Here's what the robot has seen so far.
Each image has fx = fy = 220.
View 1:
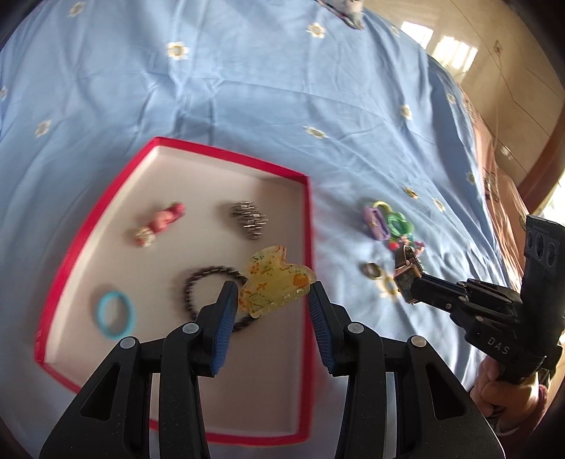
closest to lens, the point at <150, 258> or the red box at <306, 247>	the point at <150, 258>
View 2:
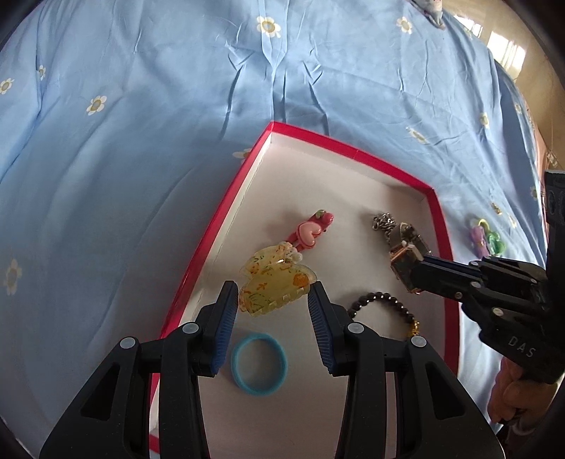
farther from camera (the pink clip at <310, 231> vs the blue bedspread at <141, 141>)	the blue bedspread
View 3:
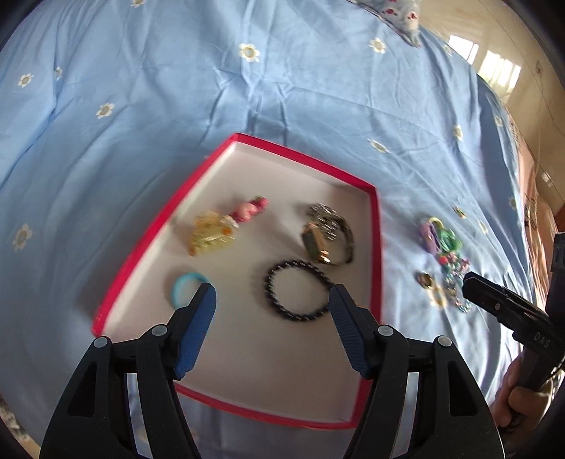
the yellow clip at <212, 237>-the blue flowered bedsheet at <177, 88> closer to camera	the yellow clip
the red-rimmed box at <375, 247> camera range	22.0 cm
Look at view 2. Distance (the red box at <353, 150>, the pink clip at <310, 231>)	11.8 cm
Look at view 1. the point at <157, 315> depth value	14.8 cm
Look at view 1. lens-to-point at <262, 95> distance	38.0 cm
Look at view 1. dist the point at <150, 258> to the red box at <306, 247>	15.0 cm
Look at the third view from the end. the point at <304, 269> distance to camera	11.7 cm
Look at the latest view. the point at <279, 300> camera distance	18.2 cm
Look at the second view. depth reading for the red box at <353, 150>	21.3 cm
